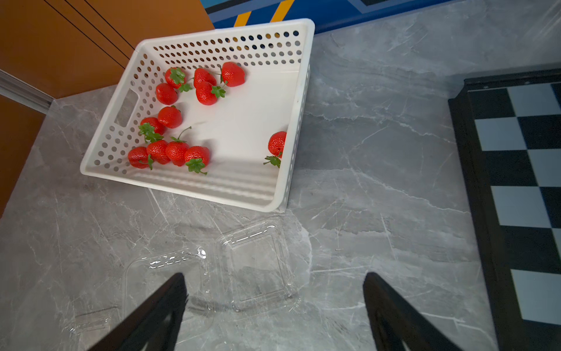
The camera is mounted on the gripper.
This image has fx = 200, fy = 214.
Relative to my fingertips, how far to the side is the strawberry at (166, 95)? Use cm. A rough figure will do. 23 left
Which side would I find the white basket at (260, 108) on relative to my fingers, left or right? left
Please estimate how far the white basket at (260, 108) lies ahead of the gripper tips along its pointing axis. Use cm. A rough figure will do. 30
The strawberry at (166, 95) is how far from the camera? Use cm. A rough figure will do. 40
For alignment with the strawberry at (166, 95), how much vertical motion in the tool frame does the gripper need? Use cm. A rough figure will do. 4 up
